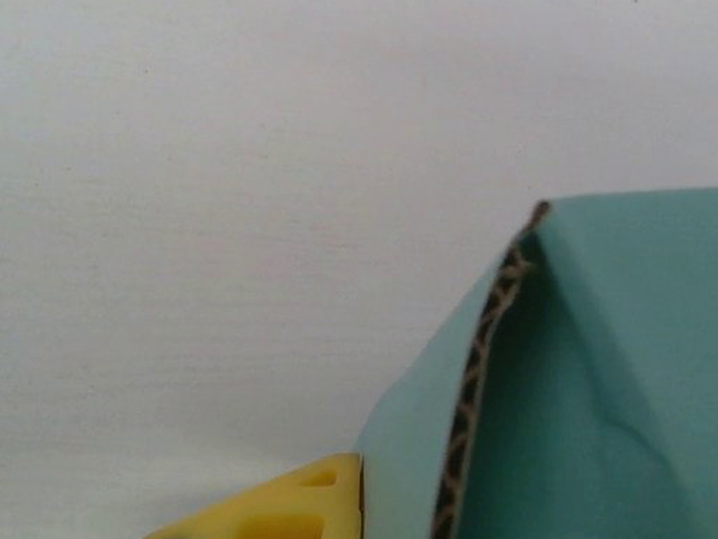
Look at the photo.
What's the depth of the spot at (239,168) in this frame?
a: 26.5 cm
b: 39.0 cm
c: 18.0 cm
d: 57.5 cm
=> c
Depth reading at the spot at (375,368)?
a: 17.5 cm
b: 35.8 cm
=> a
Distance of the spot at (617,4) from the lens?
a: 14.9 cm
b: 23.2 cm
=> b
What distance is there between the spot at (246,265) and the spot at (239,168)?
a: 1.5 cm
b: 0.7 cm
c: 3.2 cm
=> c
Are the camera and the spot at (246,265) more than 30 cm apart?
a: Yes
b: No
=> b
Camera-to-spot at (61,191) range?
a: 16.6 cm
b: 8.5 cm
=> a
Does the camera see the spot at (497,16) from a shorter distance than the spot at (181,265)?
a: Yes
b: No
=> b
